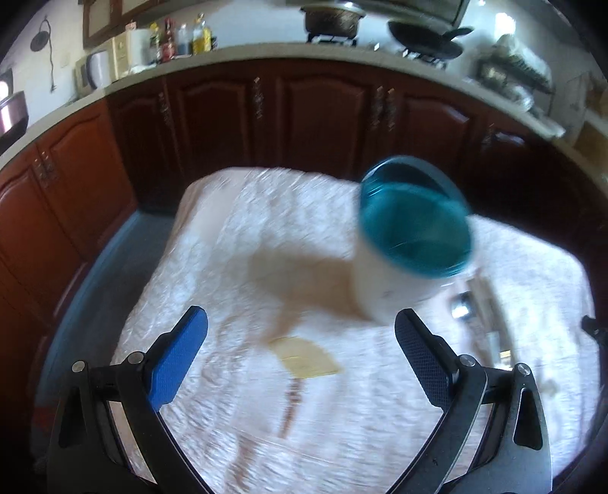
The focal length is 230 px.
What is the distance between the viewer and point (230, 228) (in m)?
0.312

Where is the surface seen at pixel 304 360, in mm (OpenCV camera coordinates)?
(4, 111, 216)

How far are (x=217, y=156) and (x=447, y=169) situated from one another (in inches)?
36.36

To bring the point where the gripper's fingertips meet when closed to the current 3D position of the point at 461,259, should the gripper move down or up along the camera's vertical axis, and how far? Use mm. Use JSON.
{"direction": "up", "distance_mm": 26}

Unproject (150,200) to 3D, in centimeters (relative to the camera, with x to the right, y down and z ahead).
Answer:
(-81.6, -26.6, 107.1)

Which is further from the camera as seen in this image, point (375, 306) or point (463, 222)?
point (375, 306)

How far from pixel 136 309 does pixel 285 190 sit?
0.877ft

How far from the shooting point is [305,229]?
31.8 centimetres

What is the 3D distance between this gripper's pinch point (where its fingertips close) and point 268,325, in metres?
0.124

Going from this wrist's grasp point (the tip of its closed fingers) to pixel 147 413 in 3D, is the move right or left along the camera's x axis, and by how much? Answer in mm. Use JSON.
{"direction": "left", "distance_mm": 41}

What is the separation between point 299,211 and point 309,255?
67 millimetres

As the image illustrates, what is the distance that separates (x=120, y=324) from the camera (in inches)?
28.57

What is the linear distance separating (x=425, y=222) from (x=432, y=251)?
0.132 ft

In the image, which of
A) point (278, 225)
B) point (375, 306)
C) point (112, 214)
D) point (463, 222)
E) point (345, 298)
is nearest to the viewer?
point (463, 222)

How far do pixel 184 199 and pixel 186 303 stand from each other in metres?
0.221

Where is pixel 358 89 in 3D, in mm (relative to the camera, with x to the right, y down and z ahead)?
(188, -514, 611)

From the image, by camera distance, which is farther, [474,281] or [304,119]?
[304,119]

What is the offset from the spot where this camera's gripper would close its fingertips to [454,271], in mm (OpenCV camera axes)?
(127, -16, 33)

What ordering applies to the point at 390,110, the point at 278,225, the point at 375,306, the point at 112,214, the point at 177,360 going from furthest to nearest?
the point at 112,214, the point at 390,110, the point at 278,225, the point at 375,306, the point at 177,360

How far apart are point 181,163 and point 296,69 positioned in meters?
0.635

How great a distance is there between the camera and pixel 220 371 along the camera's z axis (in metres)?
0.201

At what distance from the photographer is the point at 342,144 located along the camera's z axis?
0.768 meters

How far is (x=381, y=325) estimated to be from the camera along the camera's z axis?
246 millimetres

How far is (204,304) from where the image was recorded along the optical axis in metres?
0.251

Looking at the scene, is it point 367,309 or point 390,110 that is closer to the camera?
point 367,309

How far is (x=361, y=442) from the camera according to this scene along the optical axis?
0.516ft

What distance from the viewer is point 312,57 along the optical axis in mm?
544
